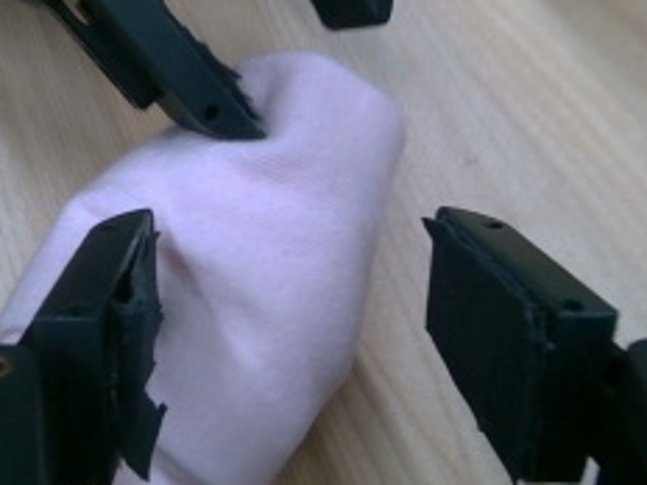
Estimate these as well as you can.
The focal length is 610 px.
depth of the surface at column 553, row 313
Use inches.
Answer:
2.8 inches
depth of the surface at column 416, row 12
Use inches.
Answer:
6.6 inches
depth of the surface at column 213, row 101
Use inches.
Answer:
4.2 inches
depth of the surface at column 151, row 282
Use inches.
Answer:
3.2 inches
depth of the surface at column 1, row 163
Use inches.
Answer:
5.6 inches
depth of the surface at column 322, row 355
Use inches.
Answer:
3.6 inches
